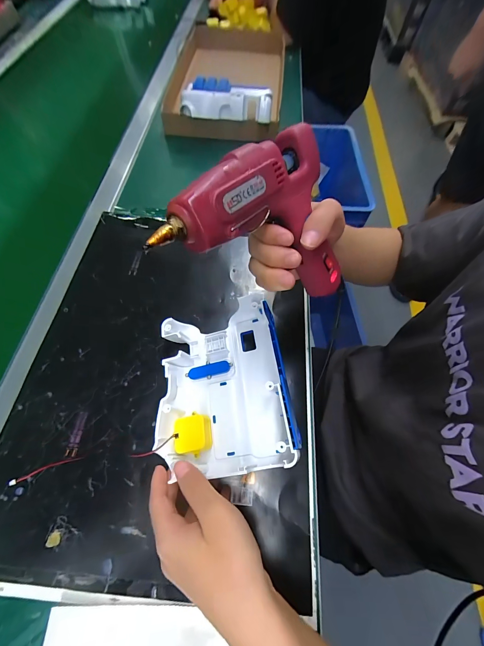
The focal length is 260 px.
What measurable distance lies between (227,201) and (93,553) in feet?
1.110

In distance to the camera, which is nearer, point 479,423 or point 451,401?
point 479,423

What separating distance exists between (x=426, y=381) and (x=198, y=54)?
103.9 centimetres

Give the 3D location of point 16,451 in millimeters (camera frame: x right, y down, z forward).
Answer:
(-254, 144, 296)

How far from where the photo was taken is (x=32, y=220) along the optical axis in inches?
39.33

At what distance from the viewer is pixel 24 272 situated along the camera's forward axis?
40.97 inches

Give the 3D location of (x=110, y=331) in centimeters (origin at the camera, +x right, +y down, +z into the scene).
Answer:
(-18.3, 1.2, 36.6)

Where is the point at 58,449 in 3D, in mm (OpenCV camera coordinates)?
(-208, 143, 297)

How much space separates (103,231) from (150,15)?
4.715 feet

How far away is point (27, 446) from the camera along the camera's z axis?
0.976ft

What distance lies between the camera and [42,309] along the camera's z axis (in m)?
0.374

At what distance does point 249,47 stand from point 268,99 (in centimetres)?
50.3

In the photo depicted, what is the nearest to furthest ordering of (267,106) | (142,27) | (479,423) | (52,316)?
1. (479,423)
2. (52,316)
3. (267,106)
4. (142,27)

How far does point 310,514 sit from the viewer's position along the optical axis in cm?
27.9

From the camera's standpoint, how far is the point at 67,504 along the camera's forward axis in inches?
10.81

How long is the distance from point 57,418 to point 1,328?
992mm

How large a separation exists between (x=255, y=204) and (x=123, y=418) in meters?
0.282

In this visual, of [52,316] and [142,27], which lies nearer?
[52,316]

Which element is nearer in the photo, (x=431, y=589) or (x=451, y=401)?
(x=451, y=401)

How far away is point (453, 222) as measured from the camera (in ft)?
1.038

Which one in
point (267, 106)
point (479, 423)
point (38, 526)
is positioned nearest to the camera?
point (479, 423)

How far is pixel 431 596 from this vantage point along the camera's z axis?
1.267 ft

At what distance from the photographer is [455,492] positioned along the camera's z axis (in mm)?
205
